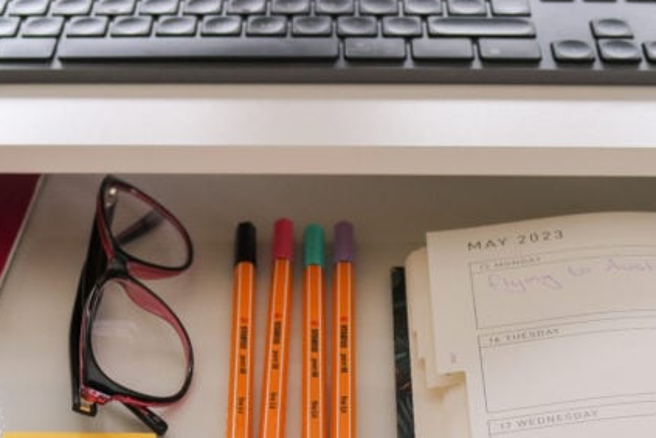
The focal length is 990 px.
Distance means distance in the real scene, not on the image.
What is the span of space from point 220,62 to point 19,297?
208 mm

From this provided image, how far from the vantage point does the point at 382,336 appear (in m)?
0.61

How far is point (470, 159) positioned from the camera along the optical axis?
1.72 ft

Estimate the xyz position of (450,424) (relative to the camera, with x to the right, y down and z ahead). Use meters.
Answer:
(0.07, 0.11, 0.53)

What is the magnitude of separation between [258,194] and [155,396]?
0.20 metres

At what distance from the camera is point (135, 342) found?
61 cm

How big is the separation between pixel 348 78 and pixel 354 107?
0.07 ft

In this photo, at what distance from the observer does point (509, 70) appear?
556 mm

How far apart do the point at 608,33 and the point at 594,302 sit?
155 millimetres

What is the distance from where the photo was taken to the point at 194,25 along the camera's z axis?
587 mm

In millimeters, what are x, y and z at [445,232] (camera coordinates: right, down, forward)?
(74, 8, 625)

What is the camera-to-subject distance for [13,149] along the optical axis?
53 centimetres

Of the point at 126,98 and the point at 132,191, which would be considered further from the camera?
the point at 132,191

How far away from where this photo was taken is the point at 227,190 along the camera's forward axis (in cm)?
73

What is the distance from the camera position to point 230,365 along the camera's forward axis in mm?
580

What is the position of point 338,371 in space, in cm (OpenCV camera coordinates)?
(1, 9, 57)

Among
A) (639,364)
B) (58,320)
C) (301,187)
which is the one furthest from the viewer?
(301,187)

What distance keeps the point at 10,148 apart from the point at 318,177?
0.27 m

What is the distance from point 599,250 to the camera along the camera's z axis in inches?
23.0

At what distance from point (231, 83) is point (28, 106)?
4.5 inches

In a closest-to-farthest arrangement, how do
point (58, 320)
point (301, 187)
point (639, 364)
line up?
point (639, 364) < point (58, 320) < point (301, 187)

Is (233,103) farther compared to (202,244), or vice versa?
(202,244)
